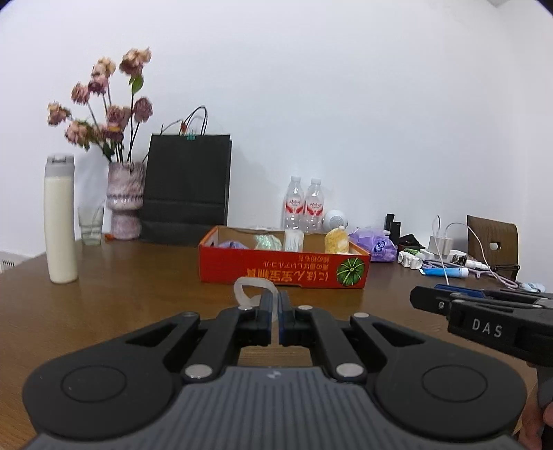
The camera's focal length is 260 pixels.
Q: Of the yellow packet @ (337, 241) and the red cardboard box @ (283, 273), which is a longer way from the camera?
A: the yellow packet
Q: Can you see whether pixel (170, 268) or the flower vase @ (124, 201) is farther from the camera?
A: the flower vase @ (124, 201)
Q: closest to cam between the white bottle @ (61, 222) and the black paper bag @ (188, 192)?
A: the white bottle
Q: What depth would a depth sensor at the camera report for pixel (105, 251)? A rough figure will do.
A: 56 cm
